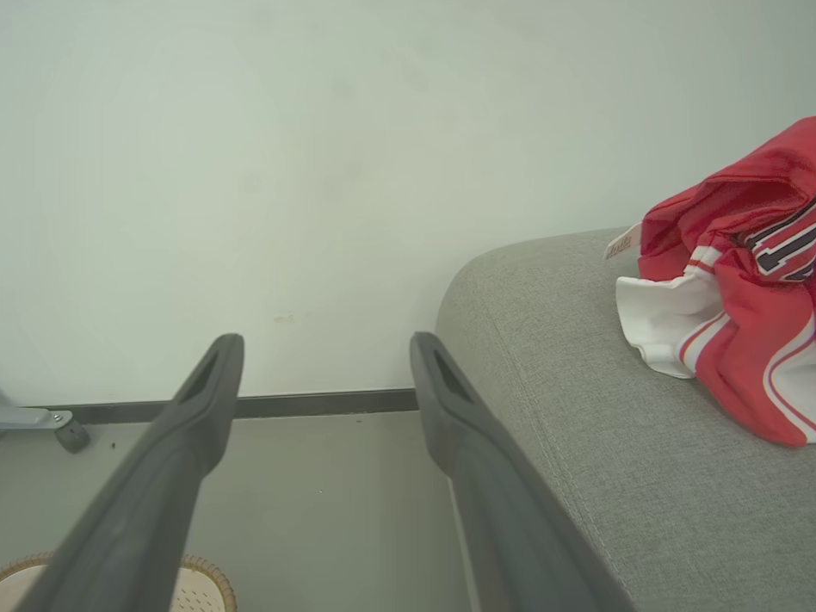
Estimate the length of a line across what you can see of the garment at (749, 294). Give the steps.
Real size ≈ 15.0 cm
Opposite edges: (749, 154), (749, 429)
Size in the image = 429 − 154 = 275 px
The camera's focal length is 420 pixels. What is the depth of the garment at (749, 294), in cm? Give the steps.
Depth = focal length × real size / size in the image = 420 × 15.0 / 275 = 22.9 cm
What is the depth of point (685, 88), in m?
0.448
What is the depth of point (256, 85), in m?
0.489
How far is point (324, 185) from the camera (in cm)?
54.8
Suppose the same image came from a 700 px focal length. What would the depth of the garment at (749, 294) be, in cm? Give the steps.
Depth = focal length × real size / size in the image = 700 × 15.0 / 275 = 38.2 cm
